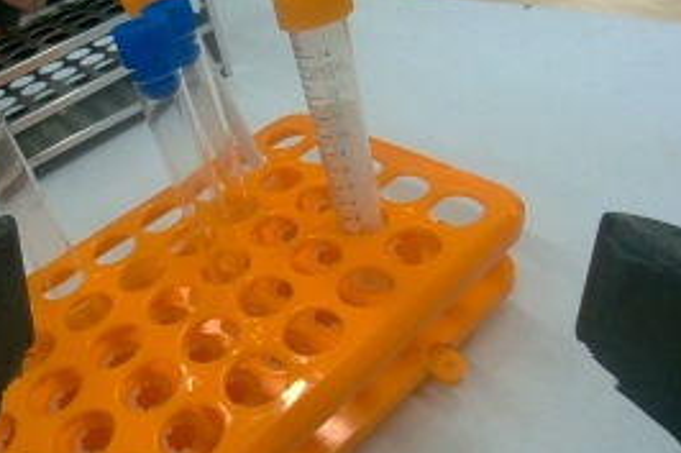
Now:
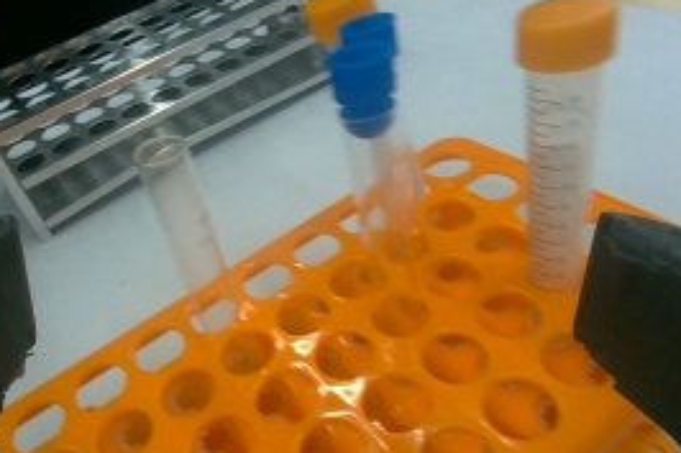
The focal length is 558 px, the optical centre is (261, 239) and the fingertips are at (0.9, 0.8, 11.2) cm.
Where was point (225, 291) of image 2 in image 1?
[75, 265]
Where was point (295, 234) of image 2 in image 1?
[143, 209]
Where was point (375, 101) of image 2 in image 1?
[160, 63]
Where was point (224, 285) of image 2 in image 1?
[73, 259]
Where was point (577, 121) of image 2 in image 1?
[332, 73]
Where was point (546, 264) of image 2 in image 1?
[344, 209]
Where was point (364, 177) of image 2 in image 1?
[161, 136]
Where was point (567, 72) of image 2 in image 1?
[312, 29]
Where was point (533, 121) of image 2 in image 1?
[303, 77]
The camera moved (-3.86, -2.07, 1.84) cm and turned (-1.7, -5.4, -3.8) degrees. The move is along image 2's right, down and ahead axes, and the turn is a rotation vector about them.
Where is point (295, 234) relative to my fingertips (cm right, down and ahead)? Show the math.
In image 1: (143, 209)
Lens distortion: small
With the camera's turn undone = (143, 209) rotated by (1.7, 5.4, 3.8) degrees = (200, 187)
Parallax in x = 200 - 295 = -95 px
Pixels from centre = 200 - 261 = -61 px
Depth = (focal length * move right - pixels from centre * move ahead) / parallax = (558 * (-3.86) - (-61) * 1.84) / (-95) = (-2153.88 - (-112.24)) / (-95) = -2041.64 / (-95) = 21.5 cm
Right of the camera = (x - centre x) * depth / focal length = (295 - 261) * 21.5 / 558 = 1.3 cm
Down from the camera = (y - centre y) * depth / focal length = (234 - 239) * 21.5 / 558 = -0.2 cm
From the fingertips = (right, down, depth) - fingertips = (1.3, -0.2, 21.5) - (0.9, 0.8, 11.2) = (0.4, -1.0, 10.3) cm
Between the fingers? no
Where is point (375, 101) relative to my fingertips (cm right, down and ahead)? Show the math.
In image 1: (160, 63)
Lens distortion: small
With the camera's turn undone = (160, 63) rotated by (1.7, 5.4, 3.8) degrees = (225, 42)
Parallax in x = 225 - 375 = -150 px
Pixels from centre = 225 - 261 = -36 px
Depth = (focal length * move right - pixels from centre * move ahead) / parallax = (558 * (-3.86) - (-36) * 1.84) / (-150) = (-2153.88 - (-66.24)) / (-150) = -2087.64 / (-150) = 13.9 cm
Right of the camera = (x - centre x) * depth / focal length = (375 - 261) * 13.9 / 558 = 2.8 cm
Down from the camera = (y - centre y) * depth / focal length = (101 - 239) * 13.9 / 558 = -3.4 cm
From the fingertips = (right, down, depth) - fingertips = (2.8, -3.4, 13.9) - (0.9, 0.8, 11.2) = (1.9, -4.2, 2.7) cm
Between the fingers? no
